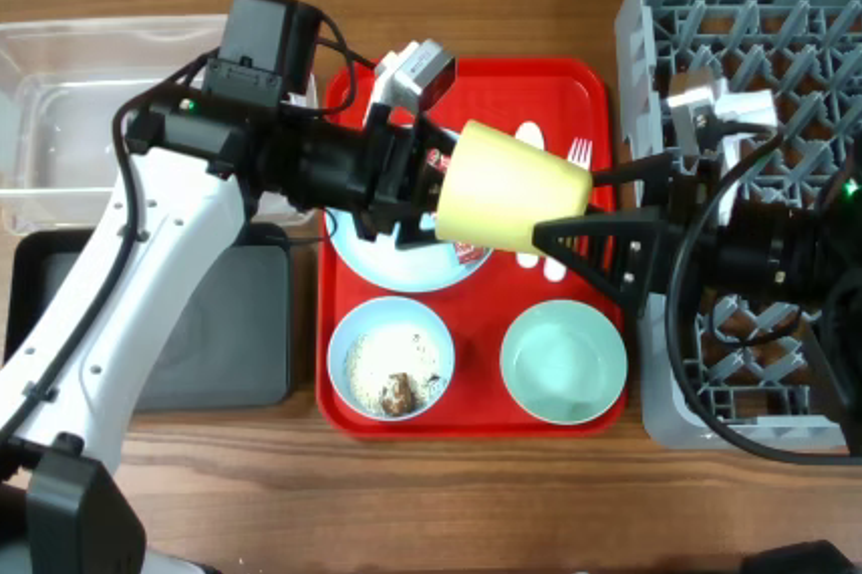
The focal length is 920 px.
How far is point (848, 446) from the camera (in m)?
0.512
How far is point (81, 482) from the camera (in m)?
0.402
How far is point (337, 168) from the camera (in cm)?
59.5
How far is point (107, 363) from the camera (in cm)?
44.1
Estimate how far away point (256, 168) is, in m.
0.539
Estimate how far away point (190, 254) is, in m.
0.497
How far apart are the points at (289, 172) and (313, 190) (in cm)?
1.9
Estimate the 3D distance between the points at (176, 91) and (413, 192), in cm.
15.2
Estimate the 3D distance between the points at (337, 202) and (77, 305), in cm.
20.0
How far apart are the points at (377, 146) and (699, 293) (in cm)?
22.9
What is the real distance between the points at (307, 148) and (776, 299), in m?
0.305
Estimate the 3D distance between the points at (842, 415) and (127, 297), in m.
0.377
